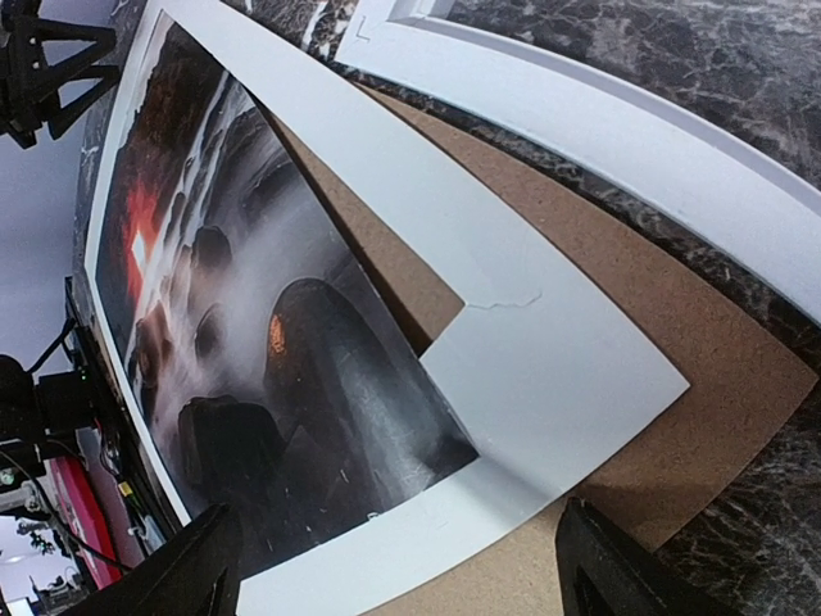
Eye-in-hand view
measured fingertip distance to the cardboard located at (751, 384) = 84 mm.
